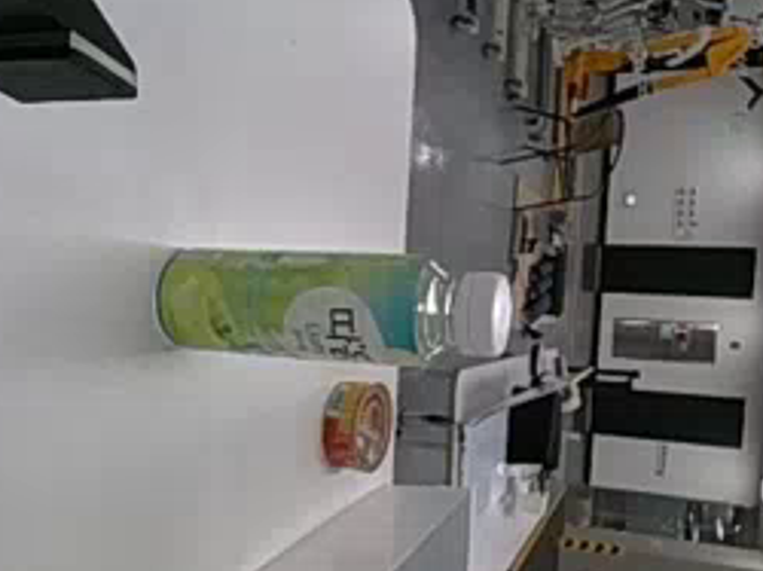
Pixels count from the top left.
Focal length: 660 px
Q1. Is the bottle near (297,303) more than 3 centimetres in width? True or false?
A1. true

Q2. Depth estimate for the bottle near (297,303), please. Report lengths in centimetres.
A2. ~31.5 centimetres

